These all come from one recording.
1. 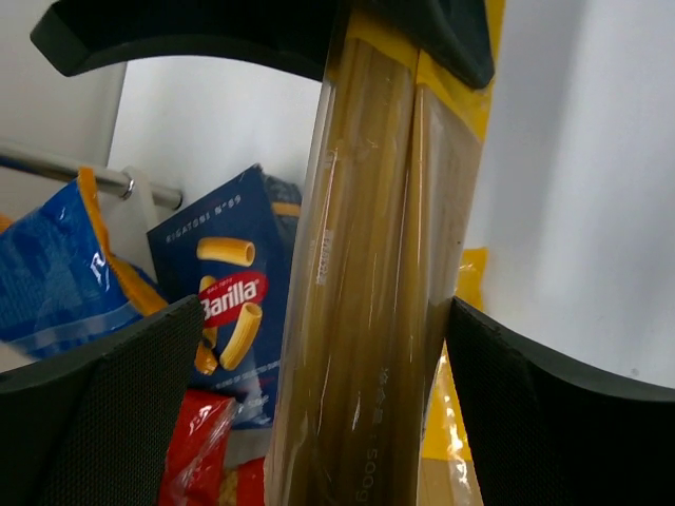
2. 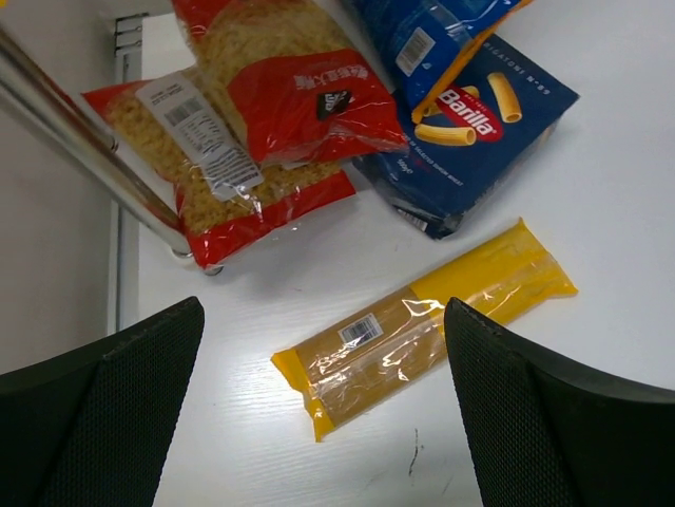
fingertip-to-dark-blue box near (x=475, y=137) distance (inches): 13.0
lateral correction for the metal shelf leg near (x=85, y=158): left
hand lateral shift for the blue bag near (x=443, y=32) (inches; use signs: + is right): 3.9
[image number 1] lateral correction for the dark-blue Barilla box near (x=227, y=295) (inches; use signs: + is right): -3.4
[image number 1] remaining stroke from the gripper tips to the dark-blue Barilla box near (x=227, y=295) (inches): 4.4
